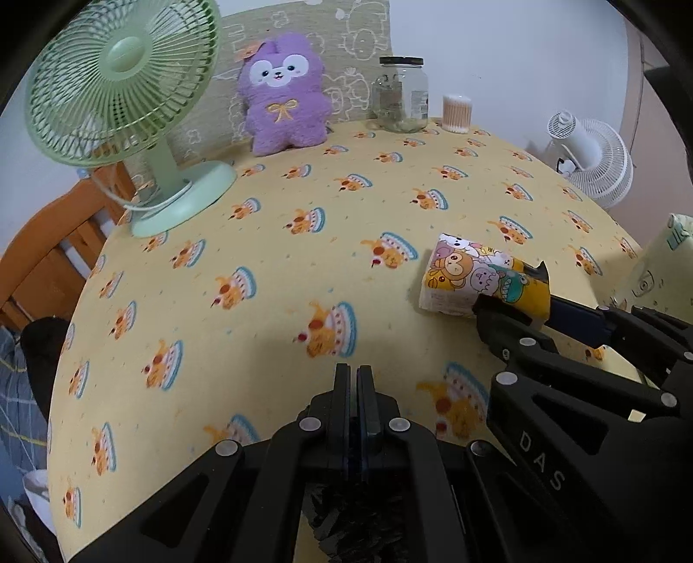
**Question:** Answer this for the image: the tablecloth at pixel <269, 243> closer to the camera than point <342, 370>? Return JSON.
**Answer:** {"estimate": false}

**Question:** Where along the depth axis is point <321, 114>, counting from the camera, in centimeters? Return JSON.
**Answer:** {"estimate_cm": 33.2}

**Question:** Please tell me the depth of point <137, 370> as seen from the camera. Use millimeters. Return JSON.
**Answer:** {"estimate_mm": 143}

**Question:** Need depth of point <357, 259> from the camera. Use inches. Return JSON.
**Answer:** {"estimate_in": 7.5}

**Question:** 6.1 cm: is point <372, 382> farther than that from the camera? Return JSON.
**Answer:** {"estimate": true}

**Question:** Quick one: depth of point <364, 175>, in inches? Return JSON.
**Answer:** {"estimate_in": 10.8}

